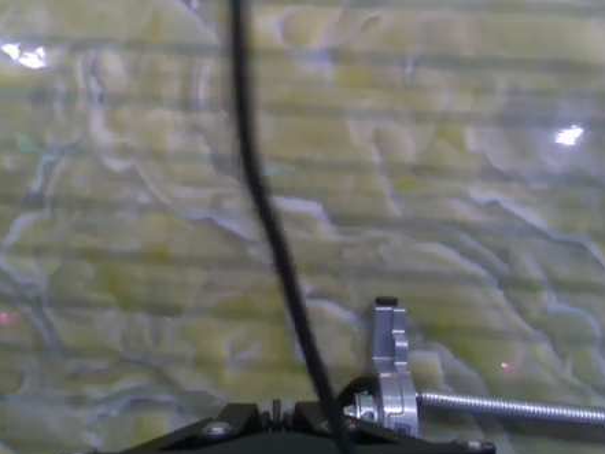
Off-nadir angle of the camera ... 6°
